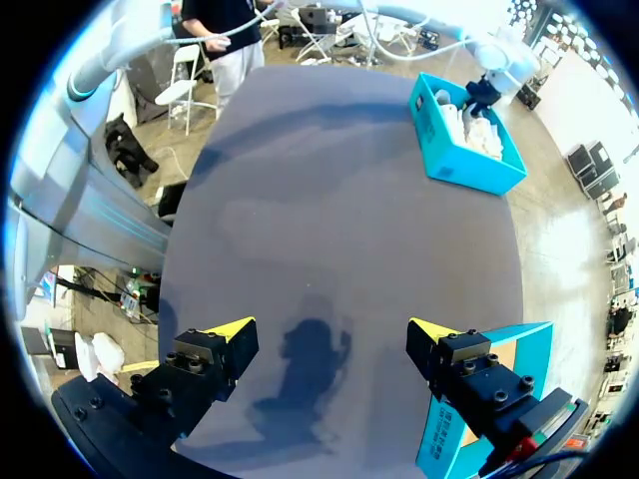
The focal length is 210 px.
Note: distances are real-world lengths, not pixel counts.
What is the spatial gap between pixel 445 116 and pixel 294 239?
21.40 inches

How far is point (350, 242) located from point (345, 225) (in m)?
0.041

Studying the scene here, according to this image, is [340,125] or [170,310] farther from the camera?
[340,125]

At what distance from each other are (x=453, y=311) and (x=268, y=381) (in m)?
0.425

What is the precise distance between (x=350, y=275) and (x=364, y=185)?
216 millimetres

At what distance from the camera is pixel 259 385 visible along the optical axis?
33.6 centimetres

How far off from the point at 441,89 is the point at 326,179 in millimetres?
561

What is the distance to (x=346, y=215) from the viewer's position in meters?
0.452

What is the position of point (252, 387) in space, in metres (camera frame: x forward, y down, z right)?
(0.332, 0.289, -0.166)

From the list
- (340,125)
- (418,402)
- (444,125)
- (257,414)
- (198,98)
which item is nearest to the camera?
(257,414)

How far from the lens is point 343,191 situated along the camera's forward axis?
0.469 m

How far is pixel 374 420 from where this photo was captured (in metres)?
0.326

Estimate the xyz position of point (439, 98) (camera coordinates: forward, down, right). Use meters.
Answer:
(0.492, -0.477, 0.344)

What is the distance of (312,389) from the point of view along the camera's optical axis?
1.126 feet

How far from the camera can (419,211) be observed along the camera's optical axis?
1.541ft

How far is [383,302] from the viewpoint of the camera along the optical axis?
0.403 metres

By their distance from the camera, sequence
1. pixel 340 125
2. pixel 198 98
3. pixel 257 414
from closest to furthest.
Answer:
pixel 257 414, pixel 340 125, pixel 198 98

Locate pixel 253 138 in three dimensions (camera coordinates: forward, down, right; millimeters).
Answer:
(504, -300, -225)

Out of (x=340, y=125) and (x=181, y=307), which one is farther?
(x=340, y=125)

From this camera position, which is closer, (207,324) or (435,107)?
(207,324)

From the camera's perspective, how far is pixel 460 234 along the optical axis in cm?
46.1

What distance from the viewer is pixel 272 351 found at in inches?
14.18

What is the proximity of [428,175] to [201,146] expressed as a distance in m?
1.763
